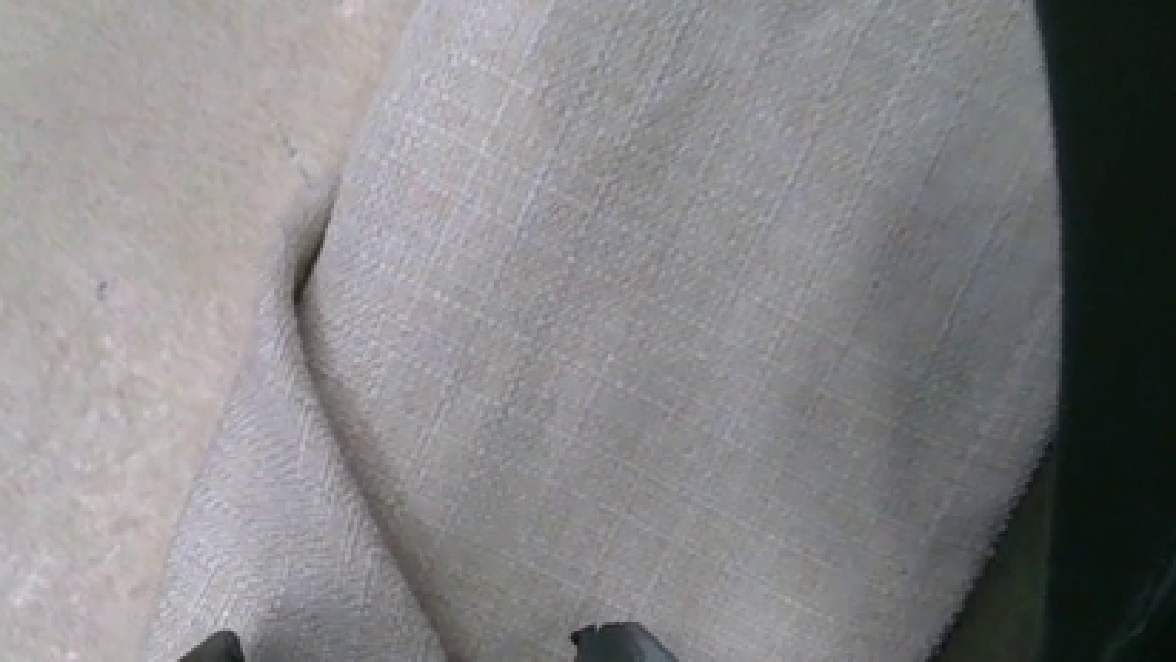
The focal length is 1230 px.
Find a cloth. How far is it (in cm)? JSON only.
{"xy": [649, 389], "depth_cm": 15.3}
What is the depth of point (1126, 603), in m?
0.105
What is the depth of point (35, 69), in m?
0.167
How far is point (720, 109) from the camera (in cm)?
14.8
